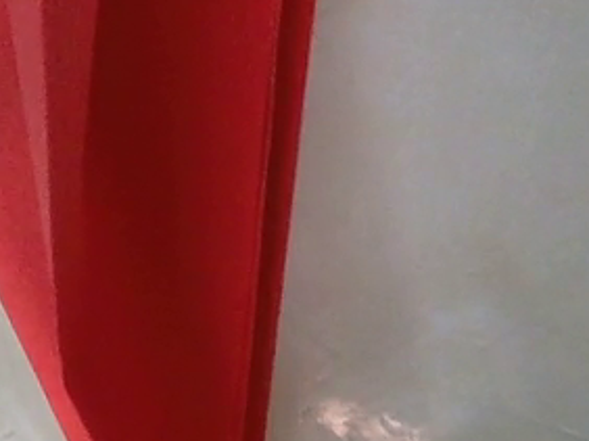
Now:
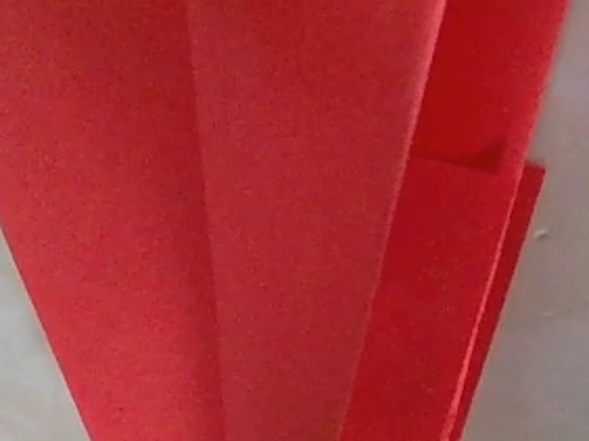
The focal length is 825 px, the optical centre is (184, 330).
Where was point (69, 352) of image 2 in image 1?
out of view
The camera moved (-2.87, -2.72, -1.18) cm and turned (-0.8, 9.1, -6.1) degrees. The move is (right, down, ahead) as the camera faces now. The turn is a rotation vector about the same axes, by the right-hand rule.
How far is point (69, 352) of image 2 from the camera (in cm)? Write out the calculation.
Same point in image 1: out of view, so can't triangulate
Estimated depth: about 12.1 cm
